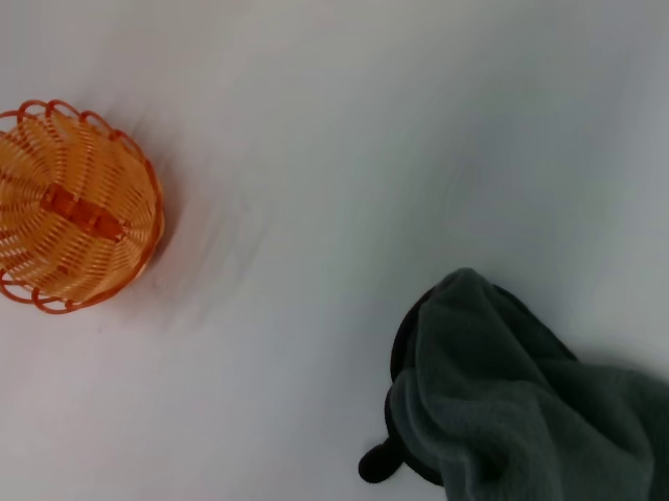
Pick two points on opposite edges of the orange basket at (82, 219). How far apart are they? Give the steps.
Actual size ~ 12.6 cm
Opposite edges: (82, 113), (82, 307)
Apparent size = 307 - 113 = 194 px
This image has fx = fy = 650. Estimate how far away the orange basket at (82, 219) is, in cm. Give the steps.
Depth = focal length * actual size / apparent size = 650 * 12.6 / 194 = 42.2 cm
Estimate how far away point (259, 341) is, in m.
0.405
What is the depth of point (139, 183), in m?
0.415
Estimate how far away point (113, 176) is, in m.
0.418
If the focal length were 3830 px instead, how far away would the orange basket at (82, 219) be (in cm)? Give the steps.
Depth = focal length * actual size / apparent size = 3830 * 12.6 / 194 = 248.8 cm
